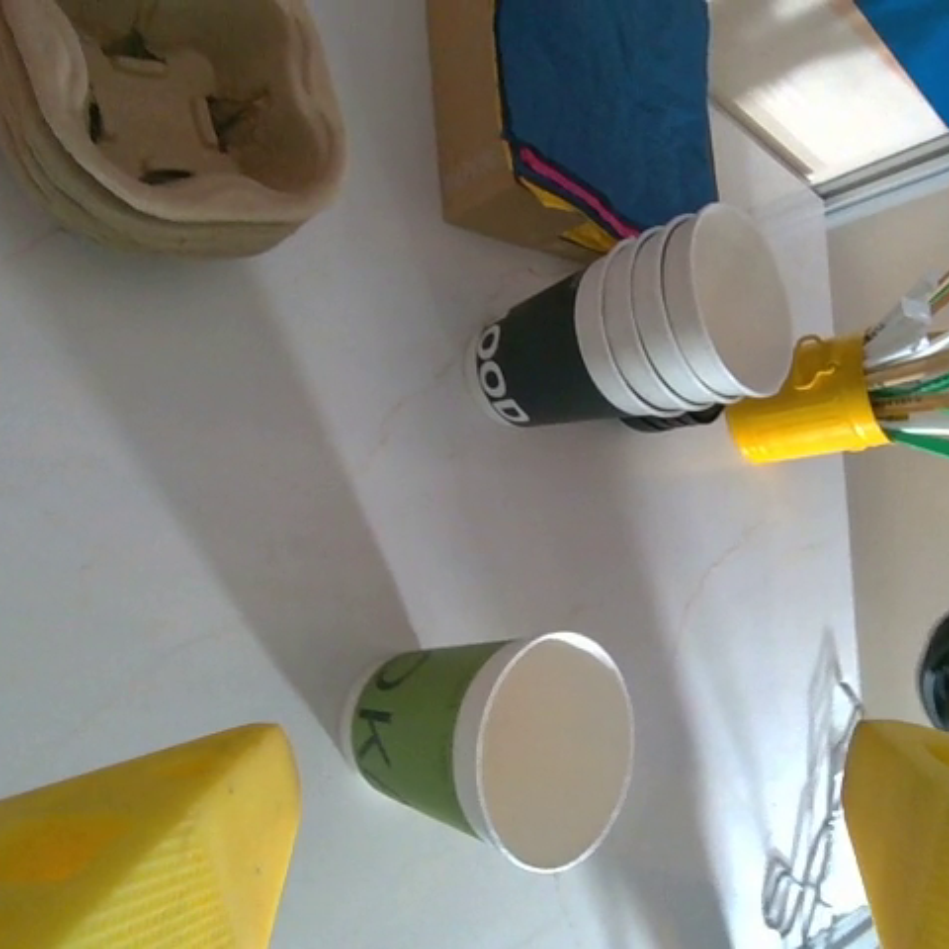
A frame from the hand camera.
Q1. Distance from the jaw tips to the cardboard box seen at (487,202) along the approach axis?
[a] 18.5 cm [b] 36.8 cm [c] 9.3 cm
A1. [b]

Q2. left or right for the cardboard box
[a] right [b] left
A2. [b]

Q3. how far up or down should you move the gripper, in its own frame, to line up on the cardboard box?
[a] 2.3 cm up [b] 2.3 cm down
A3. [a]

